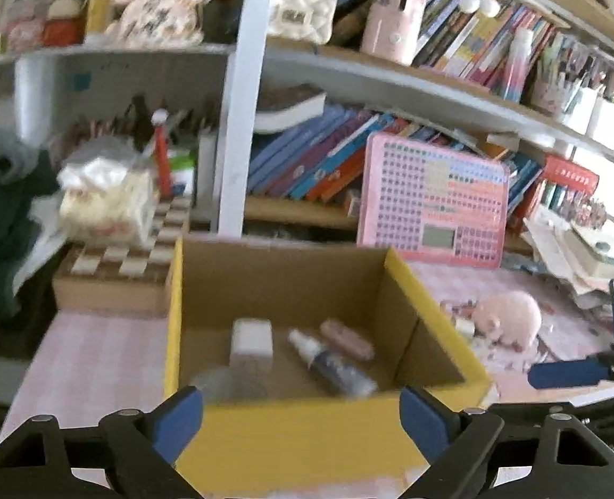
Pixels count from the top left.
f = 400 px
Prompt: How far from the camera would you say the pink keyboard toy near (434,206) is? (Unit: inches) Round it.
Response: About 28 inches.

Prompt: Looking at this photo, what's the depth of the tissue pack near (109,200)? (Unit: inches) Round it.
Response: About 18 inches.

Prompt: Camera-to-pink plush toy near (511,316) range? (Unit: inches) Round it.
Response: About 19 inches.

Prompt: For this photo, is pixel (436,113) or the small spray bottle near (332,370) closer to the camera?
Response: The small spray bottle near (332,370).

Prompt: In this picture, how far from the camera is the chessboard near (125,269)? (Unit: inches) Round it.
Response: About 17 inches.

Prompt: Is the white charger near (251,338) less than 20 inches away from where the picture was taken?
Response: Yes.

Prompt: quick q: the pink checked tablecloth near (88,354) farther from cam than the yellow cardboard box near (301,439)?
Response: Yes.

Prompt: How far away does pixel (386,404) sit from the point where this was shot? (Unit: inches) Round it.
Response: About 10 inches.

